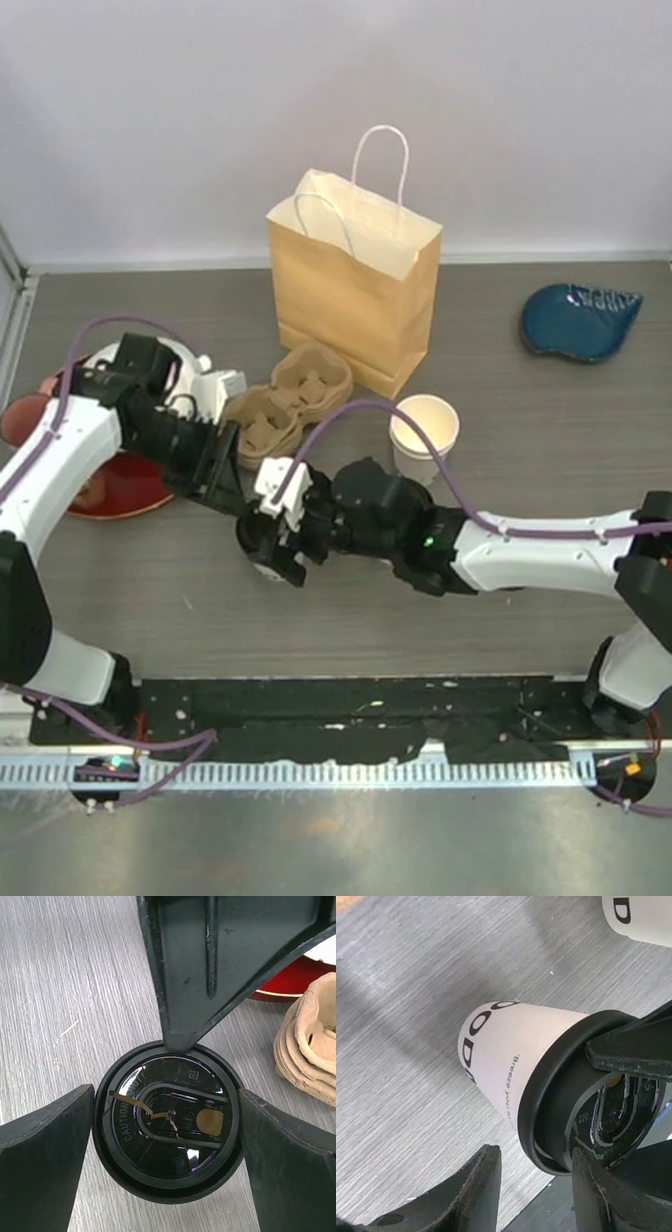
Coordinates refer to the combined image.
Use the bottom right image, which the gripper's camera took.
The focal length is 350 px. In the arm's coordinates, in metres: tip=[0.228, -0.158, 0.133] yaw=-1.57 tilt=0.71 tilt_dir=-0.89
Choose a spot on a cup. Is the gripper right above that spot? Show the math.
Cup: at (511, 1060)
Spot straight below the gripper: (527, 1146)
Gap right in the image ~ 0.008 m (measured parallel to the ground, though from here the point appears left of the landing spot)
Gap up in the image ~ 0.031 m
Image right, in the arm's axes = (cos(yaw), sin(yaw)) = (cos(-1.57), sin(-1.57)) = (0.001, -1.000)
Image up, in the arm's axes = (-sin(yaw), cos(yaw)) = (1.000, 0.001)
Move = gap right * image right + gap up * image up = 0.008 * (0.001, -1.000) + 0.031 * (1.000, 0.001) = (0.031, -0.008) m
New position = tip + move = (0.228, -0.158) + (0.031, -0.008) = (0.259, -0.166) m
Length of the move = sqrt(0.031**2 + (-0.008)**2) = 0.032 m
Lined up (within 0.02 m)? 0.032 >= 0.02, so no
